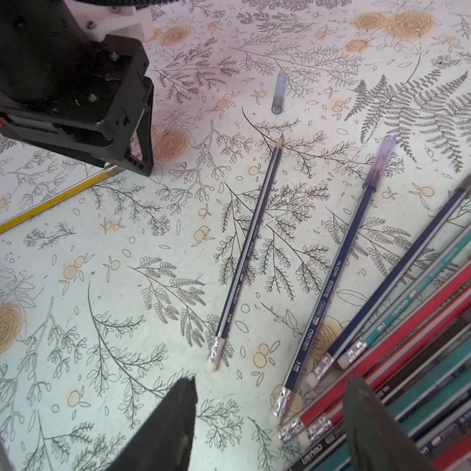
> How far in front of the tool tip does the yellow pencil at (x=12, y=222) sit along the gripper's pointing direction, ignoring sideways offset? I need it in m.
Approx. 0.182 m.
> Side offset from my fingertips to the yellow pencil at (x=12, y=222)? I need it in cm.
25.1 cm left to line up with the yellow pencil at (x=12, y=222).
